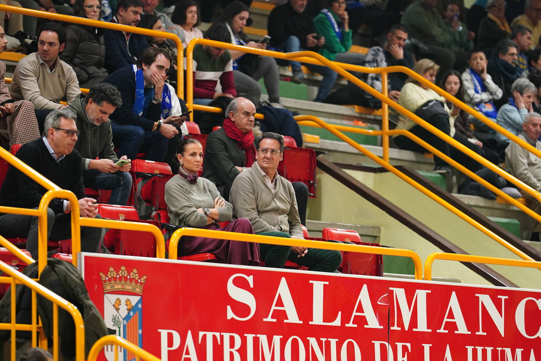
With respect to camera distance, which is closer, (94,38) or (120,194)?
(120,194)

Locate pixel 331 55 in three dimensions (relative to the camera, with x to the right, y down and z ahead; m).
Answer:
(0.78, -1.59, 22.50)

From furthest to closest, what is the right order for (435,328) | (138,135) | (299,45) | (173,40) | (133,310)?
(299,45) > (173,40) > (138,135) > (435,328) > (133,310)

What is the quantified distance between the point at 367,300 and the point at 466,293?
0.95 metres

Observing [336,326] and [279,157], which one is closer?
[336,326]

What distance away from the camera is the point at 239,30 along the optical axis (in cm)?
1978

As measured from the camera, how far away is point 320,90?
21359mm

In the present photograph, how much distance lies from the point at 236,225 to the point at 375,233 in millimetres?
5310

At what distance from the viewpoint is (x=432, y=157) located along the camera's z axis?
1950cm

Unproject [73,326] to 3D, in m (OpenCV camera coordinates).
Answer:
(-0.95, 0.70, 8.48)

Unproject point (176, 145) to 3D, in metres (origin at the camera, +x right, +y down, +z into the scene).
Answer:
(-0.79, -0.29, 14.70)

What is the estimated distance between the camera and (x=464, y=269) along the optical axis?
15297mm

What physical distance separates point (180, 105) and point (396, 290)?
4992 mm

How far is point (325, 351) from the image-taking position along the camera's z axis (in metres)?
10.5

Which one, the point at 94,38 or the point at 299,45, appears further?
the point at 299,45

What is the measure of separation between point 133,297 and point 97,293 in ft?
0.82

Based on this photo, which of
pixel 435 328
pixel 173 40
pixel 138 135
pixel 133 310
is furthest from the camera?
pixel 173 40

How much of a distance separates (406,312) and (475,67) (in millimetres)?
11583

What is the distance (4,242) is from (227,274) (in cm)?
143

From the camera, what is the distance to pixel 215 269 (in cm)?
991

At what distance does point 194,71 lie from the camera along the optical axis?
1744 cm

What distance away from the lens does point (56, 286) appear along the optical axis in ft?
28.7

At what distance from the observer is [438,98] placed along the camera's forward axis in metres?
19.1
